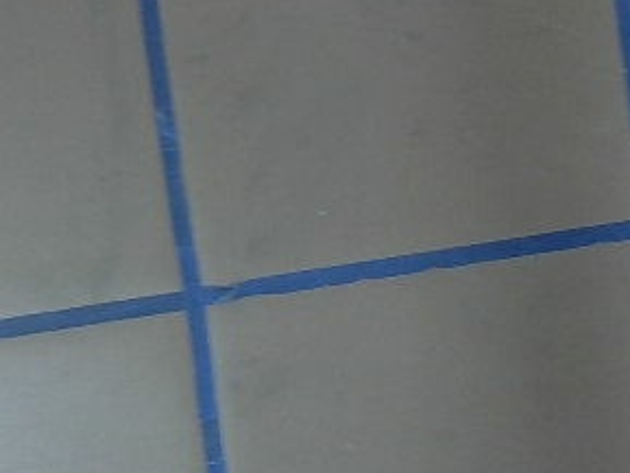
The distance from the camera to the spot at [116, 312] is 52cm.
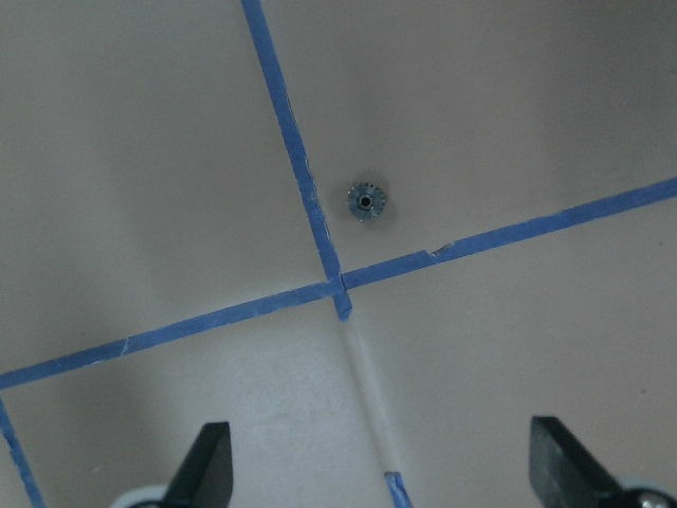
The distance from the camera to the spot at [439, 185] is 27cm.
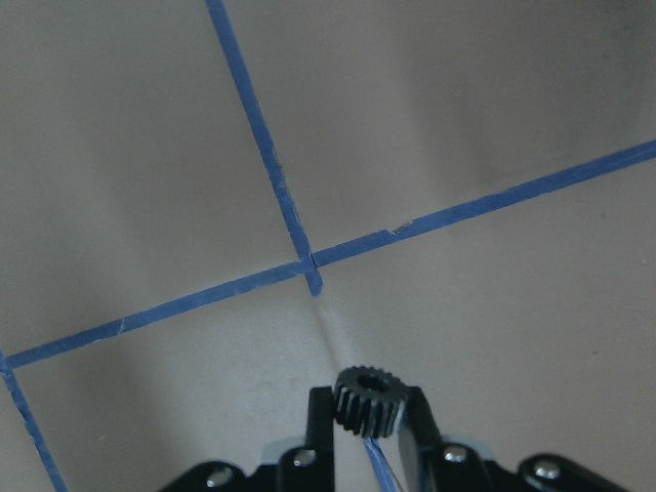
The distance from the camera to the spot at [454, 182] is 29cm.
